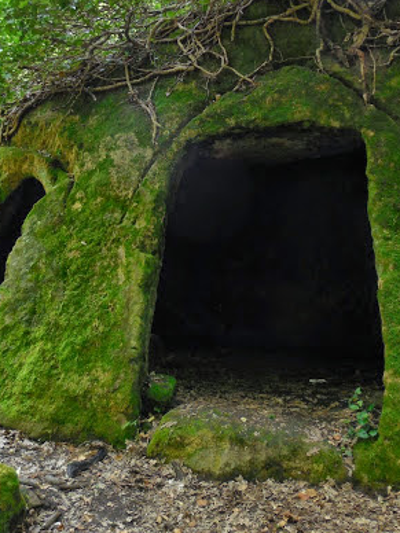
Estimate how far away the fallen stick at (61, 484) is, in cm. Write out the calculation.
Edge pixels: (42, 477), (87, 485)
Real size ≈ 39.2 cm
Apparent size = √((87 − 42)² + (485 − 477)²) = 46 px
Focal length ≈ 450 px
Distance from the camera = focal length × real size ÷ apparent size = 450 × 39.2 ÷ 46 = 383.5 cm
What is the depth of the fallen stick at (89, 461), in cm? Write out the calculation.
Edge pixels: (66, 473), (107, 451)
Real size ≈ 41.9 cm
Apparent size = √((107 − 66)² + (473 − 451)²) = 47 px
Distance from the camera = focal length × real size ÷ apparent size = 450 × 41.9 ÷ 47 = 401.2 cm
